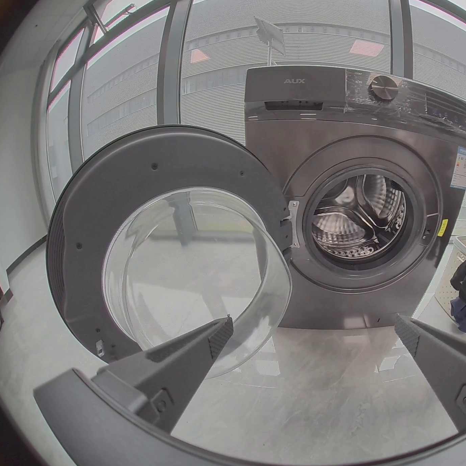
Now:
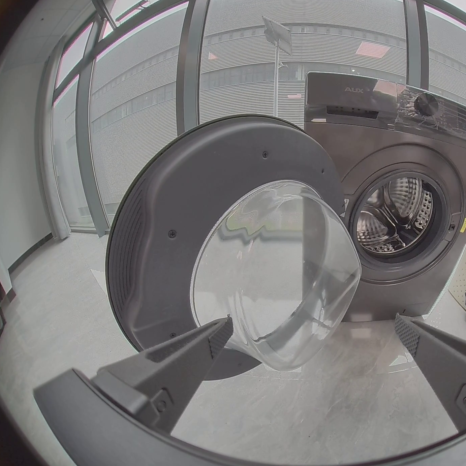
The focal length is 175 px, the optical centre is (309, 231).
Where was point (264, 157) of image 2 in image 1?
[154, 169]
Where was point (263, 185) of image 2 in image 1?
[160, 195]
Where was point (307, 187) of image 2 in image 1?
[220, 192]
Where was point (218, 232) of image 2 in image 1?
[118, 242]
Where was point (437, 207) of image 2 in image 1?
[409, 206]
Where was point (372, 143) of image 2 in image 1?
[320, 137]
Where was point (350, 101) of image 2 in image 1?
[291, 93]
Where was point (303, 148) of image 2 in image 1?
[207, 151]
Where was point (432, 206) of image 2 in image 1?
[405, 205]
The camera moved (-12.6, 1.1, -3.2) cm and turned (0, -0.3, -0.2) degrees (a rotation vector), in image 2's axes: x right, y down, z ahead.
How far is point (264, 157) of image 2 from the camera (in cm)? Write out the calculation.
Match in image 1: (154, 169)
Lens distortion: too large to triangulate
Estimated depth: about 19.0 cm
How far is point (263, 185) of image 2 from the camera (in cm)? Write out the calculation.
Match in image 1: (160, 195)
Lens distortion: too large to triangulate
Estimated depth: about 20.3 cm
